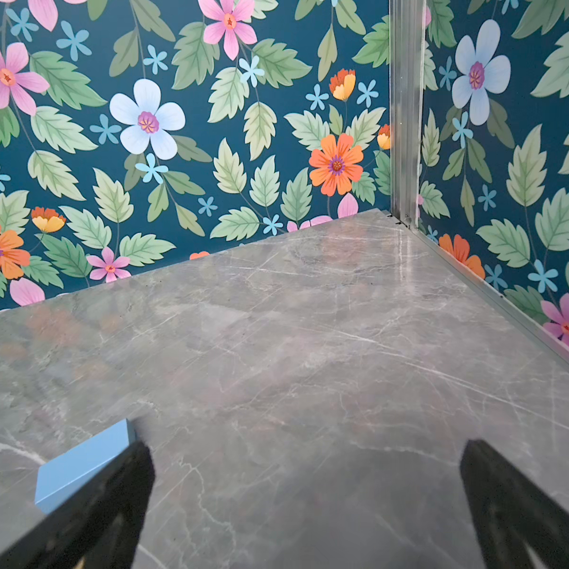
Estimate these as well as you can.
Operator: In the wrist camera image, does the gripper need to move up or down to point straight at the blue block? Return JSON.
Robot: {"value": "down"}
Operator: Left/right offset of the blue block with respect to the end effector, in centimetres? Return JSON. Count right as positive.
Robot: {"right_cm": -16.3}
Operator: How far away does the blue block sit from the point where this was shot, in centimetres? Return JSON.
Robot: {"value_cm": 22.2}
